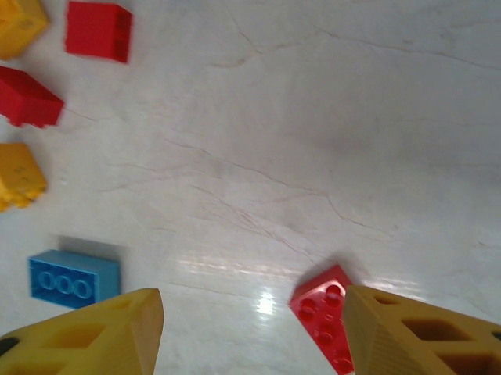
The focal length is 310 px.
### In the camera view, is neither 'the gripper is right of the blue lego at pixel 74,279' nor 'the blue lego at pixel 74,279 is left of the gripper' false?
yes

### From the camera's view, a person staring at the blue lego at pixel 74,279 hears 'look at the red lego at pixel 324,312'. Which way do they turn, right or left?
right

